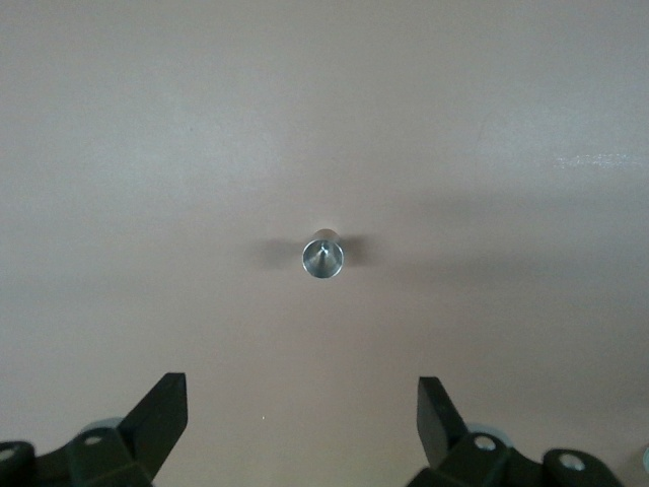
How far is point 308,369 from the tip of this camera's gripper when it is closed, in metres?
0.47

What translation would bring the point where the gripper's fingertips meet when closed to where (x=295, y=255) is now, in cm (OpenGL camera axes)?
(-3.7, 5.1, -41.6)

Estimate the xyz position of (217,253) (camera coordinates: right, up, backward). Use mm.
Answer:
(-163, -8, -583)

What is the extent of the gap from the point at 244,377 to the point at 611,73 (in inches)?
26.82

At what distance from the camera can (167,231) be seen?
0.58 metres

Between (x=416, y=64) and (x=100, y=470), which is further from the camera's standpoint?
(x=416, y=64)

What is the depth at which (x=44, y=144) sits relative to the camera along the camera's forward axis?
560 millimetres

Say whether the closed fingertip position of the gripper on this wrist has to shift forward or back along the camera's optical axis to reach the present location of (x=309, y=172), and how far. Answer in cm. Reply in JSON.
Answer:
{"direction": "forward", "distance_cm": 39.4}

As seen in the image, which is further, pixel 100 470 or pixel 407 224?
pixel 407 224

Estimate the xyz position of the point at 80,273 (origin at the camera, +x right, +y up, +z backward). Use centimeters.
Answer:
(-37.7, -3.9, -59.4)

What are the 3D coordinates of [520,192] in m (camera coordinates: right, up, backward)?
(0.274, 0.079, -0.555)

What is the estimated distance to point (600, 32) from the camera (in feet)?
1.69

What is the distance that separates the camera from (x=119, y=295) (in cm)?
59.9

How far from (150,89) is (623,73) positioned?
0.64 metres

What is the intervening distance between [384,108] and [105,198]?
42.2cm

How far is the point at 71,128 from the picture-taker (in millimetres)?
555

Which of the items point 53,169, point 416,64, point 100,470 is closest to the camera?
point 100,470

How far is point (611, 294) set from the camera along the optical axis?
0.58 metres

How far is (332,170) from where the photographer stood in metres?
0.56

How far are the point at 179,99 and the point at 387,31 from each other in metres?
0.30

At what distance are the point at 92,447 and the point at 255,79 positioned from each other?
20.31 inches

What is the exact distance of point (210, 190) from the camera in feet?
1.86

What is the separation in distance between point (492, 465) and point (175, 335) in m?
0.59

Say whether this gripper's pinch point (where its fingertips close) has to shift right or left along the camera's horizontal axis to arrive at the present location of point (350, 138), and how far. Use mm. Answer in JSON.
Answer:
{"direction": "right", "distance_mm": 42}

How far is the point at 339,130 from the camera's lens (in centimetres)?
54.6

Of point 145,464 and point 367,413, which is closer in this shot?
point 145,464

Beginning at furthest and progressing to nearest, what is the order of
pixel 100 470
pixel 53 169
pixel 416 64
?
pixel 53 169 → pixel 416 64 → pixel 100 470
